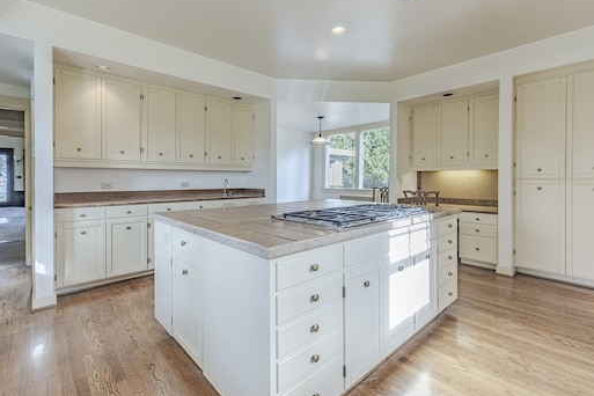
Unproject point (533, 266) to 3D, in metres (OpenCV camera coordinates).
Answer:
(2.77, 0.80, 3.57)

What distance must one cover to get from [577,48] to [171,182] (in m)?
5.04

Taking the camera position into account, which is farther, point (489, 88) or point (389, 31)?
point (489, 88)

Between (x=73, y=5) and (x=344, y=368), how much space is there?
353cm

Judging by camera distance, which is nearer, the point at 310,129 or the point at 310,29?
the point at 310,29

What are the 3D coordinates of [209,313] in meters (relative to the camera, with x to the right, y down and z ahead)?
(-0.48, 0.62, 1.66)

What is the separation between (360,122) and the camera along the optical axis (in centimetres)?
669

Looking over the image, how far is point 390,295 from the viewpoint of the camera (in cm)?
187

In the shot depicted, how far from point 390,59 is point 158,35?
108 inches

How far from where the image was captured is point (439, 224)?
7.81 feet

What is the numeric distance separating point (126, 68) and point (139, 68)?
14 centimetres

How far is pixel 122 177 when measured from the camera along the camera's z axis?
390cm

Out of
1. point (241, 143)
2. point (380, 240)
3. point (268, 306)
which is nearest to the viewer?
point (268, 306)

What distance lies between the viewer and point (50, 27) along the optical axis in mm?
2605

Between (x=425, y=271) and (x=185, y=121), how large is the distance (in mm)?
3461

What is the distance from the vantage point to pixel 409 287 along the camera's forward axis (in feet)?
6.70

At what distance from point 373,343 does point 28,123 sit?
4934 millimetres

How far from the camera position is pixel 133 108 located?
358 centimetres

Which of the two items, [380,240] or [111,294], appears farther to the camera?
[111,294]

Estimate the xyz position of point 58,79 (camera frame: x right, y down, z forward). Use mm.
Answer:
(-2474, -1238, 3028)

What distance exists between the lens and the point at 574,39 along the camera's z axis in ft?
9.78

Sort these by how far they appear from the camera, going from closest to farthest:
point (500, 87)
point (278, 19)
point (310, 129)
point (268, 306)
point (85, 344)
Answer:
point (268, 306), point (85, 344), point (278, 19), point (500, 87), point (310, 129)

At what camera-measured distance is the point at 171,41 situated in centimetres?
326
